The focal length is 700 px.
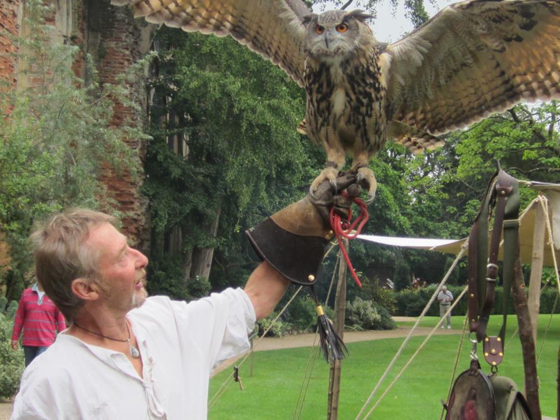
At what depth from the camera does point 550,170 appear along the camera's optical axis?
14985mm

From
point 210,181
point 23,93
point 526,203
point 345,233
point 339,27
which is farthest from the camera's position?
point 210,181

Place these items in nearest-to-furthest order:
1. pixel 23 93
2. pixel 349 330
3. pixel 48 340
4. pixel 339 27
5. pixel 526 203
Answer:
pixel 339 27
pixel 48 340
pixel 23 93
pixel 526 203
pixel 349 330

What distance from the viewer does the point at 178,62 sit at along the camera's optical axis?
14.0 metres

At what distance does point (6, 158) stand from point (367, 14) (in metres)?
5.92

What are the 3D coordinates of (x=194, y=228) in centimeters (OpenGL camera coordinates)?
(-185, -41, -1521)

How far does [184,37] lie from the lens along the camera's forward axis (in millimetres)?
14471

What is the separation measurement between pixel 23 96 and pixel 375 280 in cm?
1468

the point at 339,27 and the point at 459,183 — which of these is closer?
the point at 339,27

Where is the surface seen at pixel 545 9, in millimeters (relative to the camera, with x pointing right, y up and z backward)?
(1115, 843, -2952)

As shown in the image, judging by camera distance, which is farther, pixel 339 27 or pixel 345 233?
pixel 339 27

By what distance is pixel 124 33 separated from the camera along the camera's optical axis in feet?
45.5

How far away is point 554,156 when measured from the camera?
1498 cm

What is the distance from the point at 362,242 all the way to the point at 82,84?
29.7ft

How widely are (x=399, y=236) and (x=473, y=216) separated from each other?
463cm

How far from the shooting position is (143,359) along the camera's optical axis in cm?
154

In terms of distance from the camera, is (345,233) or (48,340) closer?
(345,233)

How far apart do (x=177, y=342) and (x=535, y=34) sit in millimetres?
2210

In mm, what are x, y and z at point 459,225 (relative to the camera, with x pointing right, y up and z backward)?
(5895, -522, -23071)

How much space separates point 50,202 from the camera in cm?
976

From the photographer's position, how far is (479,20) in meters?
3.05

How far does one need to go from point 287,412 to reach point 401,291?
18.7 m

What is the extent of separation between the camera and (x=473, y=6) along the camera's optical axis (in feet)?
9.76
